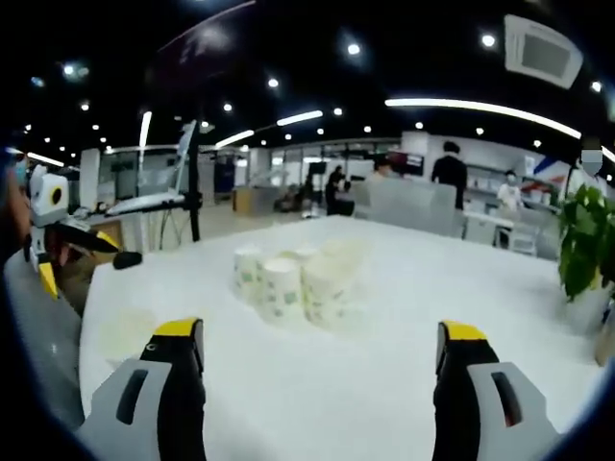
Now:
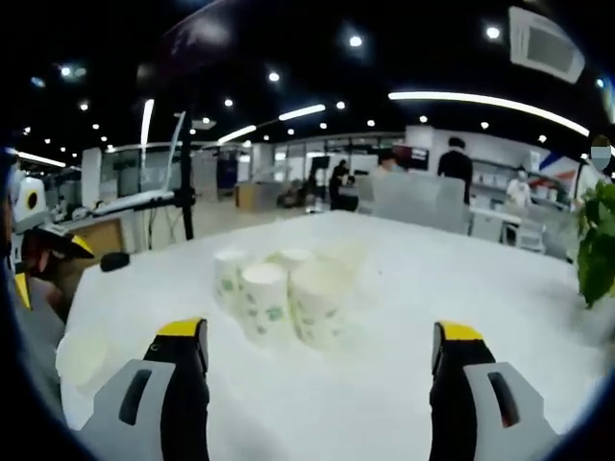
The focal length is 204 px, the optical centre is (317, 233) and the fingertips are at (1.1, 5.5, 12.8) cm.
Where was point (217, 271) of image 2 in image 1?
[237, 265]
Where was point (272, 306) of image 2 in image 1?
[289, 291]
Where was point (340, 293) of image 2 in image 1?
[343, 289]
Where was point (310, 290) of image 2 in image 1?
[320, 277]
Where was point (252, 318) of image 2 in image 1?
[270, 303]
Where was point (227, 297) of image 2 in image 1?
[245, 288]
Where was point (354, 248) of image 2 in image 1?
[353, 247]
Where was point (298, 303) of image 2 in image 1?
[310, 288]
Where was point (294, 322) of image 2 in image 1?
[305, 306]
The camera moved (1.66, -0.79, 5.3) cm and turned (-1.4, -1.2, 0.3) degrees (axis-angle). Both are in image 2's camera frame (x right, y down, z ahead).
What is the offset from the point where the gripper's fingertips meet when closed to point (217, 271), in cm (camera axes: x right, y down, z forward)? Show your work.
In image 1: (237, 265)
Lens distortion: too large to triangulate
Estimated depth ≈ 24.9 cm
Right of the camera ≈ -13.4 cm
Down from the camera ≈ 5.0 cm
From the fingertips = (right, down, depth) − fingertips = (-13.4, 5.0, 24.9) − (1.1, 5.5, 12.8) = (-14.5, -0.5, 12.1) cm
Between the fingers? no
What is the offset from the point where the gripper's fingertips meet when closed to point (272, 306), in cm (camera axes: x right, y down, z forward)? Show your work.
In image 1: (289, 291)
Lens distortion: small
Corrected for the turn = (289, 291) rotated by (1.4, 1.2, -0.3) degrees = (294, 286)
Disparity in x = 294 − 272 = 22 px
Pixels from centre = 294 − 317 = -23 px
Depth = (focal length × move right − pixels from centre × move ahead) / disparity = (204 × 1.66 − (-23) × 5.3) / 22 = (338.64 − (-121.9)) / 22 = 460.54 / 22 = 20.9 cm
Right of the camera ≈ -4.9 cm
Down from the camera ≈ 8.0 cm
From the fingertips = (right, down, depth) − fingertips = (-4.9, 8.0, 20.9) − (1.1, 5.5, 12.8) = (-6.0, 2.5, 8.1) cm
Between the fingers? no
